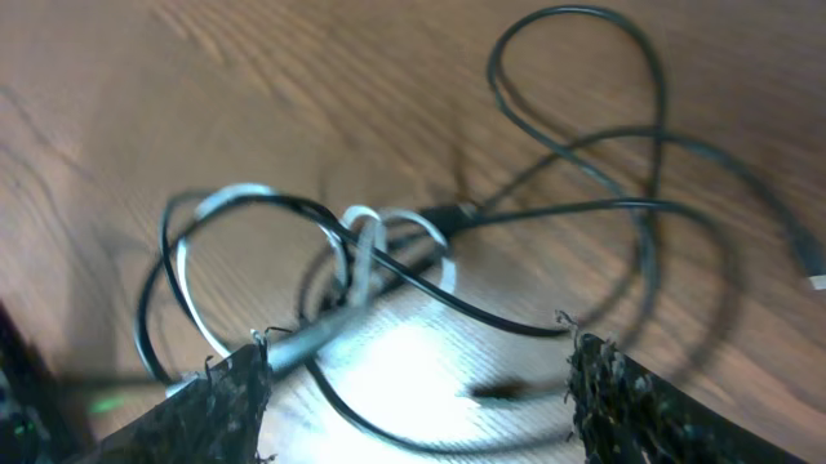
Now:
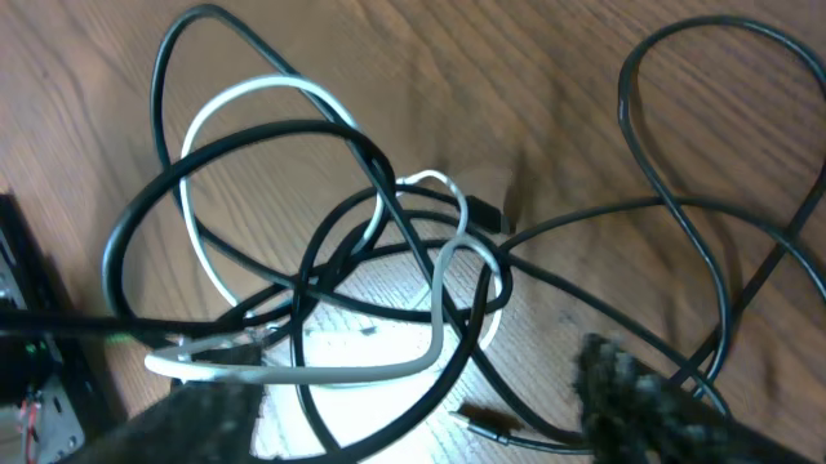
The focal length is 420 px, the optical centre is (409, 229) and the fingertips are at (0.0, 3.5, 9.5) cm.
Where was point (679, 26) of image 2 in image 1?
[517, 26]
